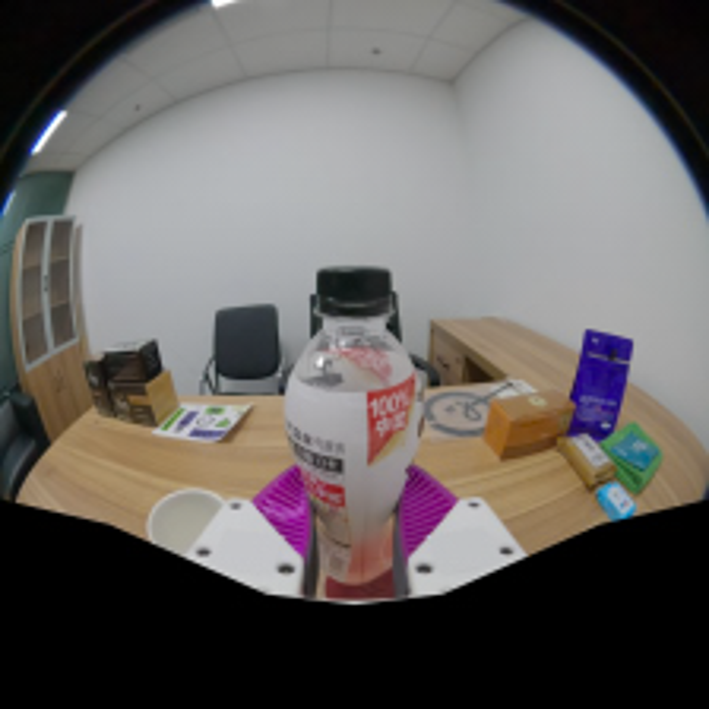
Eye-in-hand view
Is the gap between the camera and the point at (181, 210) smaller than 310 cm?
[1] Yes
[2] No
[1]
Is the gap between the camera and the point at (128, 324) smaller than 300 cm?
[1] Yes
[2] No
[1]
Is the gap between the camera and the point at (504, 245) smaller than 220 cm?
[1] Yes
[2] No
[1]
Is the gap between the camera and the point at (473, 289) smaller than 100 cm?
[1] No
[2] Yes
[1]
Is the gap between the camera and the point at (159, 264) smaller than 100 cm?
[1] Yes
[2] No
[2]
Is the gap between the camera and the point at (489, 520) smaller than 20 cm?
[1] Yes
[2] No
[1]
